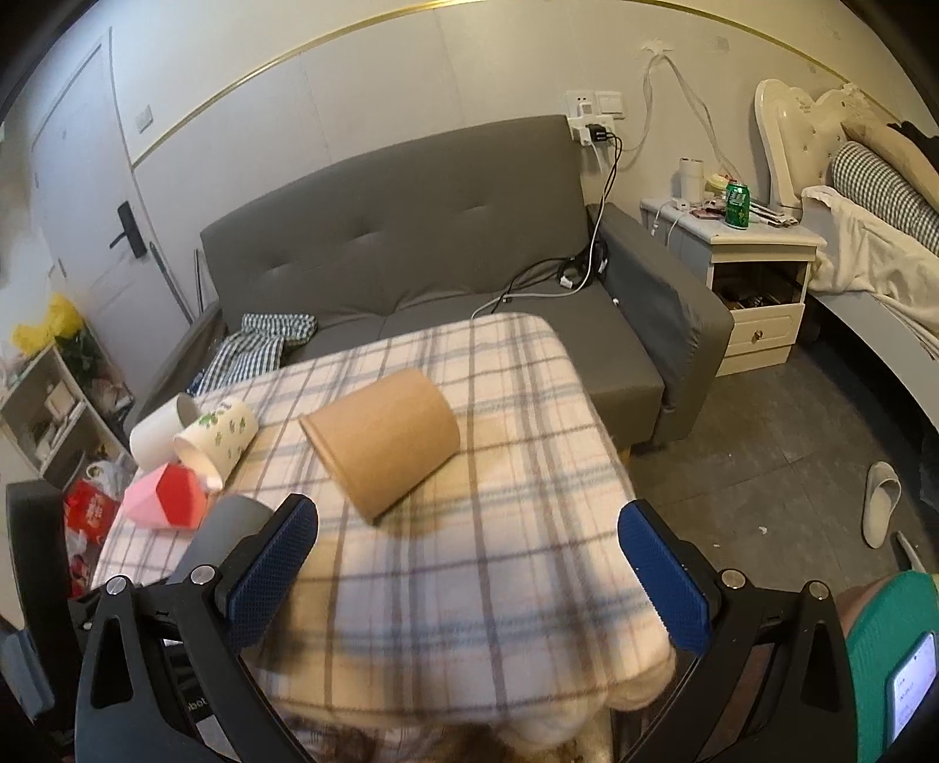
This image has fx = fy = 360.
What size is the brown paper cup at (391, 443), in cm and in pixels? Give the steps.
Real size: about 7.3 cm
Endpoints: (359, 389), (416, 485)
Size in pixels = sqrt((416 - 359)^2 + (485 - 389)^2) = 112 px
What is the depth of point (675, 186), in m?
0.868
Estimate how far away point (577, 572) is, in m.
0.185
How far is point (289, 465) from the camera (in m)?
0.305
